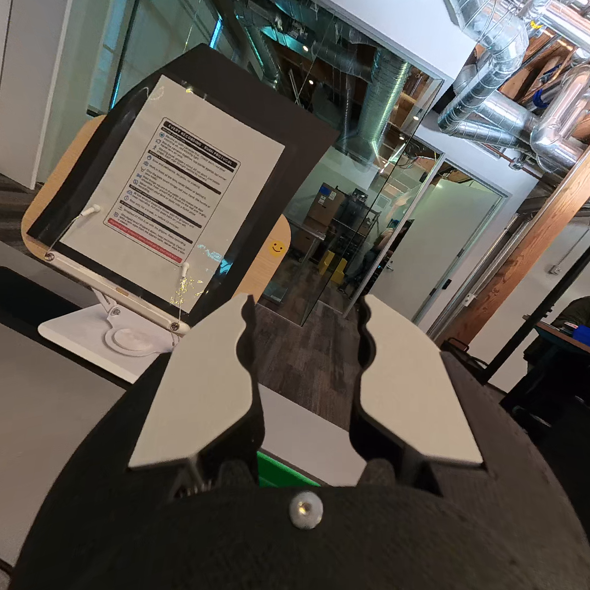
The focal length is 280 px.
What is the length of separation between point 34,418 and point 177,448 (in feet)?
1.373

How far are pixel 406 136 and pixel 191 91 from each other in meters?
4.008

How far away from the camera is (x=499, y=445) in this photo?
0.197ft

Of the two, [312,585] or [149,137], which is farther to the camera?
[149,137]

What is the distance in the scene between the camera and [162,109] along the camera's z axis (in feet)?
1.443

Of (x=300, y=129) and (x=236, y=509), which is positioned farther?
(x=300, y=129)

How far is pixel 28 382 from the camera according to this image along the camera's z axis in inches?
15.25

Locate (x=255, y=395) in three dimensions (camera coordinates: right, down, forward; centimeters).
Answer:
(-1.0, 2.7, 7.6)

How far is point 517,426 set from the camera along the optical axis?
0.064 meters

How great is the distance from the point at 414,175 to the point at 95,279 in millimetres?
4084

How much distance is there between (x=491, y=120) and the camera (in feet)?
8.975

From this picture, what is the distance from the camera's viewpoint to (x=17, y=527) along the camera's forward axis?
261 millimetres

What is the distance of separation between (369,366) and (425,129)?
162.41 inches

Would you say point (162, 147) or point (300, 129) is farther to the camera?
point (300, 129)

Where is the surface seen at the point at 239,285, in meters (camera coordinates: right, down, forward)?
(-0.079, -0.012, 0.432)

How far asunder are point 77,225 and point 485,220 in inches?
169.26

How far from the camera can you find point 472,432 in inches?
2.47

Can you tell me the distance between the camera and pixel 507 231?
3949 mm

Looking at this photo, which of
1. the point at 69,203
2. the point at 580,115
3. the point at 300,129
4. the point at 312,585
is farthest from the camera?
the point at 580,115

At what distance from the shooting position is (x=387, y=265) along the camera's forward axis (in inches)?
179.58

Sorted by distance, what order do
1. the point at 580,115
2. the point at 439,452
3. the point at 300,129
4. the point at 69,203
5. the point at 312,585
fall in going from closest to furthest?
the point at 312,585 < the point at 439,452 < the point at 69,203 < the point at 300,129 < the point at 580,115

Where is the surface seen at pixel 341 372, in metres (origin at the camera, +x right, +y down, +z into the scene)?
(0.428, 0.698, 2.479)

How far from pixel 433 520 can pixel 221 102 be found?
22.69 inches
